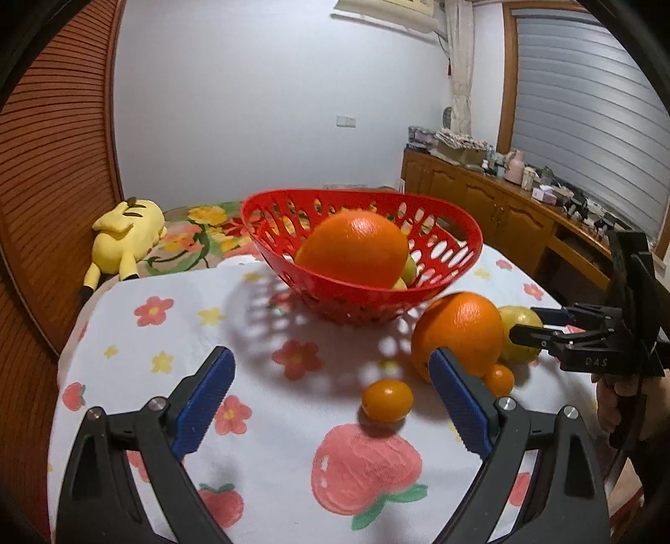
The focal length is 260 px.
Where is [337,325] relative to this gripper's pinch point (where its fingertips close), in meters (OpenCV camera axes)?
(0.004, 0.013, 0.127)

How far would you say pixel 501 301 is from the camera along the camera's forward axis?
12.02 inches

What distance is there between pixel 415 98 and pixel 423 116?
195 millimetres

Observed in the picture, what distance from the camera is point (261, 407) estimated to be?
0.576 ft

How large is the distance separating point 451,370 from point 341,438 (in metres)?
0.114

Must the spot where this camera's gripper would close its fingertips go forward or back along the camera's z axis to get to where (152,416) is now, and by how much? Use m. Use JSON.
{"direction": "back", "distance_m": 0.076}

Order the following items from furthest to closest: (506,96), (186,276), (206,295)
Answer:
(506,96) > (186,276) > (206,295)

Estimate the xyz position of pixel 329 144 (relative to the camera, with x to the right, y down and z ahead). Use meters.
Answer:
(-0.028, -1.108, 1.932)

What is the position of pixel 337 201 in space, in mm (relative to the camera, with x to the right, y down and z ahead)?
(6, -107, 352)

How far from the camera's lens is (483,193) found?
1.398 metres

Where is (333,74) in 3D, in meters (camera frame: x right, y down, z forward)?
(0.000, -1.606, 1.566)

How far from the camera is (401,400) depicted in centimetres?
16.0

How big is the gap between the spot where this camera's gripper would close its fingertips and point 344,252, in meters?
0.074

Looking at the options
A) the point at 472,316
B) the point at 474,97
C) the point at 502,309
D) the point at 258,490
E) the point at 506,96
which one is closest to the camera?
the point at 258,490

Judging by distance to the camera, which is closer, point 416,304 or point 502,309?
point 416,304

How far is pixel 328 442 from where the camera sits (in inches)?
6.21

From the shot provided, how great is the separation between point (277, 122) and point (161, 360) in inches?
78.40

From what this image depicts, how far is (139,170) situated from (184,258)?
4.822 feet

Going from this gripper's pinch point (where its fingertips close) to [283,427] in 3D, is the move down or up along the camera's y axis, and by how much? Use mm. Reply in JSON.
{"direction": "down", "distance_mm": 75}

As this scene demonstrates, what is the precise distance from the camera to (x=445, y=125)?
1947 mm

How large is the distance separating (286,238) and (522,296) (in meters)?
0.358

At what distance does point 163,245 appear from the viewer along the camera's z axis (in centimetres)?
82.7

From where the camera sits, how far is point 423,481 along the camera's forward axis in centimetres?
13.0

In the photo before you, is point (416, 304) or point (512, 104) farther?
point (512, 104)

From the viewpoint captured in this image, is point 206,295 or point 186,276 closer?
point 206,295

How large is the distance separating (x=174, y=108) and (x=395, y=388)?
216.3 cm

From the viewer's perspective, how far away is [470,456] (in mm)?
142
